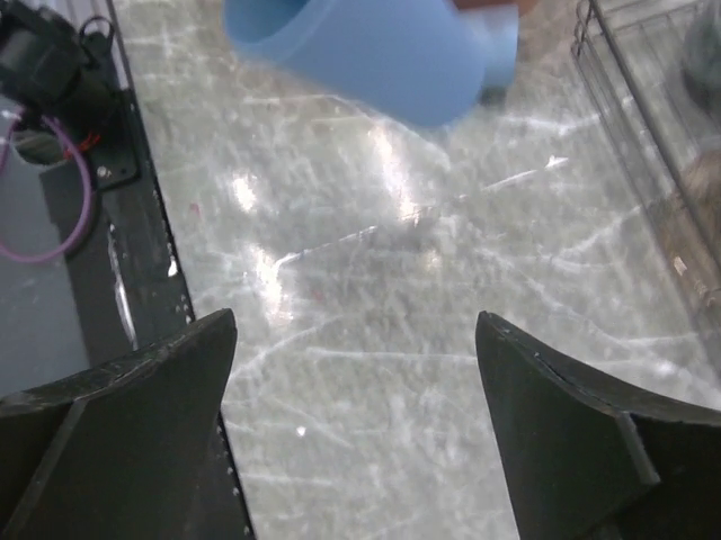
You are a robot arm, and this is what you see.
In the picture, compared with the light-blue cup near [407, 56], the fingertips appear lower.
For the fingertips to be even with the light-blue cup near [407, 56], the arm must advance 127 mm.
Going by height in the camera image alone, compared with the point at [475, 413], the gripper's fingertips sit higher.
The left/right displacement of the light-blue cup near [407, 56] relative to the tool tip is 22 mm right.
